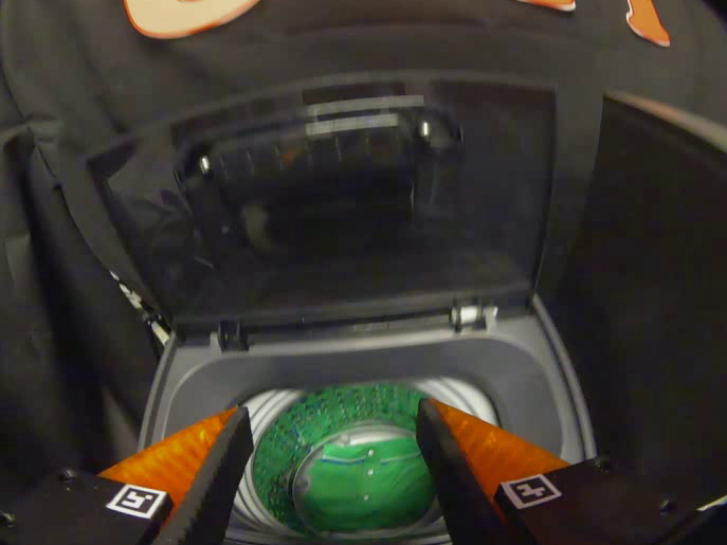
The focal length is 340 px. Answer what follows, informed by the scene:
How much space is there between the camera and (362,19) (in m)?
0.38

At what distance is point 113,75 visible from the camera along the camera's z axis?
395mm

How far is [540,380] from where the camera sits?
296 mm

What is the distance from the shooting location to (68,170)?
0.45m

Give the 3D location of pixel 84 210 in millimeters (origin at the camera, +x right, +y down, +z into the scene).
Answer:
(-570, -149, 514)

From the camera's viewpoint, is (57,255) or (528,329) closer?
(528,329)

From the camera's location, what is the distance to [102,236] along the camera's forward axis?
1.854 ft

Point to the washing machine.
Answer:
(364, 369)

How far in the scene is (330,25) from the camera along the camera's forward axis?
1.255ft

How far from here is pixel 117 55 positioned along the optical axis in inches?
14.37

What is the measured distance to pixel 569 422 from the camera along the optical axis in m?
0.24

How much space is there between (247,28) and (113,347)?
795mm

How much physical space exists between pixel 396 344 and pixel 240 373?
18.1 centimetres

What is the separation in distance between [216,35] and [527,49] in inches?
20.25

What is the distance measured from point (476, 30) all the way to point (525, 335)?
0.52 metres

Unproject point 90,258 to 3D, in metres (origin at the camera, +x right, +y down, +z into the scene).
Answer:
(-0.588, -0.033, 0.564)

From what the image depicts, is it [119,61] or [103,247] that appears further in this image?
[103,247]
